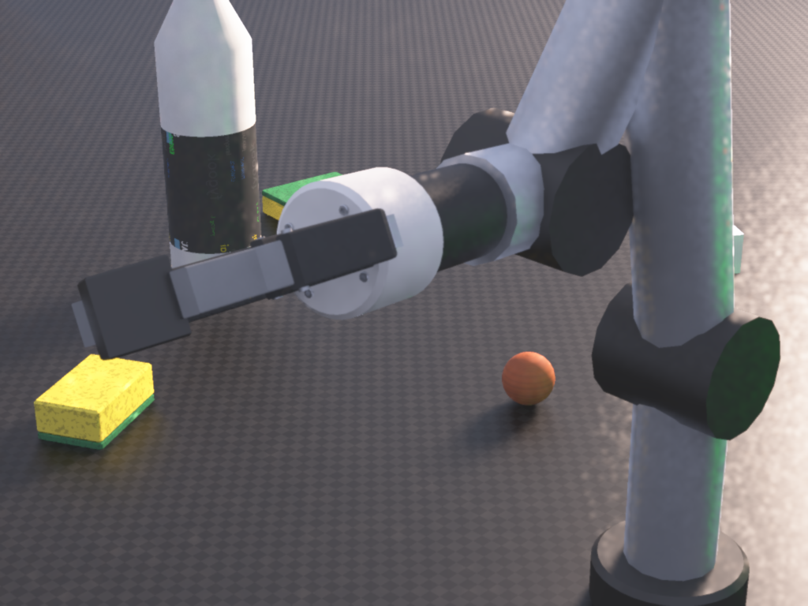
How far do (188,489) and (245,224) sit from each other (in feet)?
1.233

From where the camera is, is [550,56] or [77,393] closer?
[550,56]

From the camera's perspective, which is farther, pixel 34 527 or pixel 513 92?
pixel 513 92

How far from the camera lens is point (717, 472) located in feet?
2.930

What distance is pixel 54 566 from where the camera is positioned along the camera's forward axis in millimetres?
995

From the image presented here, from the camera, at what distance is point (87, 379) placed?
1.169 m

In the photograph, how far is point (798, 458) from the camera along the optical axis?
1117 mm

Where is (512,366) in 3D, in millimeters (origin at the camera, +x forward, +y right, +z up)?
(1181, 87, -51)

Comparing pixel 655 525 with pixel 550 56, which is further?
pixel 655 525

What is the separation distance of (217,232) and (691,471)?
0.630 metres

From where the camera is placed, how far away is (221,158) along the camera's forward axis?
1354 millimetres

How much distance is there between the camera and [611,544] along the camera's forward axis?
37.45 inches

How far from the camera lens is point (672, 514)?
89.6cm

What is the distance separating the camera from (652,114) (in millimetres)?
776

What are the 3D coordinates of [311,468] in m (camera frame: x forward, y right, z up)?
(1.109, -0.070, -0.124)

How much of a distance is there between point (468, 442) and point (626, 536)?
231 millimetres

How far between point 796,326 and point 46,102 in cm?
109.6
